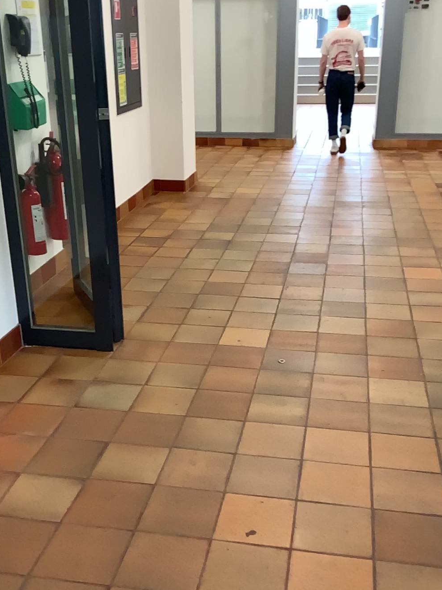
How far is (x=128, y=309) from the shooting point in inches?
162

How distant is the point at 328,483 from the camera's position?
251 centimetres

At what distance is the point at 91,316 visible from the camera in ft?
12.1

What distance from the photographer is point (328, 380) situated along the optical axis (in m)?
3.27

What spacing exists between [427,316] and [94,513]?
236cm

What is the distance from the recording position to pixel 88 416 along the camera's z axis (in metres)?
2.96

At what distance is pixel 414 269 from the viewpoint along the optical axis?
15.6ft

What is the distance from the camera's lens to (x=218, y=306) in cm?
418

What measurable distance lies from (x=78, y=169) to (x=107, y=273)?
0.56 m

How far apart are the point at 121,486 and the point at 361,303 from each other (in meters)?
2.17

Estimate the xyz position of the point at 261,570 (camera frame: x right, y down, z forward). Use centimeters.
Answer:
(12, 82, 209)

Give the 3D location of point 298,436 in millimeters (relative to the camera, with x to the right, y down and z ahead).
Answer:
(307, 562, 2804)

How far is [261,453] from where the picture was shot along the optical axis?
270cm

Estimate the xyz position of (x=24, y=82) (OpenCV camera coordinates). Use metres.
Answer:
(-1.17, -1.27, 4.26)

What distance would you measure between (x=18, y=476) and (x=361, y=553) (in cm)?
124

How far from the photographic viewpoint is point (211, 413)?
9.80 ft
